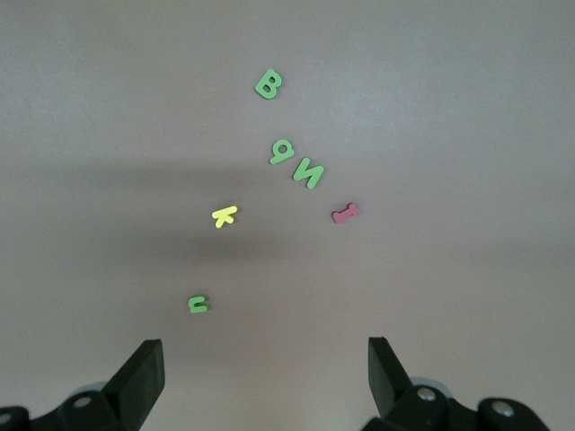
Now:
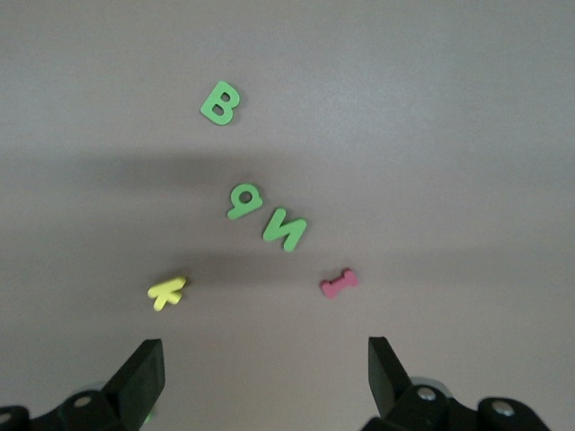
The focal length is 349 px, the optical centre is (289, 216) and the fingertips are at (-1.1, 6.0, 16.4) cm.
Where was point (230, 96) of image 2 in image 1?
[275, 79]
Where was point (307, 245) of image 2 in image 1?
[323, 184]
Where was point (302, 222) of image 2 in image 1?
[320, 168]
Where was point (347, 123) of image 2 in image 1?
[354, 100]
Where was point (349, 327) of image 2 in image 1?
[351, 247]
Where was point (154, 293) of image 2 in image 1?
[216, 215]
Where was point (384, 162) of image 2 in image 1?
[379, 128]
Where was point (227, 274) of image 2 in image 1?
[266, 206]
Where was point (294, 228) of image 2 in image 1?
[314, 172]
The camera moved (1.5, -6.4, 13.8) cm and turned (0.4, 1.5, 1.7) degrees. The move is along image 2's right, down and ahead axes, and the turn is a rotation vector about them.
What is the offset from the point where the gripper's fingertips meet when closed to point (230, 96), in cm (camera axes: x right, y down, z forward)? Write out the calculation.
Same point in image 1: (275, 79)
Lens distortion: small
Corrected for the turn = (275, 79) rotated by (-0.4, -1.5, -1.7) degrees = (262, 82)
Shift in x = 262 - 230 = 32 px
Pixels from centre = 262 - 289 = -27 px
Depth = (focal length * move right - pixels from centre * move ahead) / shift = (349 * 1.5 - (-27) * 13.8) / 32 = (523.5 - (-372.6)) / 32 = 896.1 / 32 = 28.0 cm
Right of the camera = (x - centre x) * depth / focal length = (230 - 289) * 28.0 / 349 = -4.7 cm
Down from the camera = (y - centre y) * depth / focal length = (96 - 216) * 28.0 / 349 = -9.6 cm
From the fingertips = (right, down, depth) - fingertips = (-4.7, -9.6, 28.0) - (-1.1, 6.0, 16.4) = (-3.6, -15.6, 11.6) cm
Would closing now pinch that exact spot? no
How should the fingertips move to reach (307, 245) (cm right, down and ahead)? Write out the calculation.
Same point in image 1: (323, 184)
Lens distortion: small
Corrected for the turn = (323, 184) rotated by (-0.4, -1.5, -1.7) degrees = (313, 186)
Shift in y = 186 - 245 = -59 px
Pixels from centre = 186 - 216 = -30 px
Depth = (focal length * move down - pixels from centre * move ahead) / shift = (349 * (-6.4) - (-30) * 13.8) / (-59) = (-2233.6 - (-414)) / (-59) = -1819.6 / (-59) = 30.8 cm
Right of the camera = (x - centre x) * depth / focal length = (307 - 289) * 30.8 / 349 = 1.6 cm
Down from the camera = (y - centre y) * depth / focal length = (245 - 216) * 30.8 / 349 = 2.6 cm
From the fingertips = (right, down, depth) - fingertips = (1.6, 2.6, 30.8) - (-1.1, 6.0, 16.4) = (2.7, -3.4, 14.4) cm
Would closing now pinch that exact spot? no
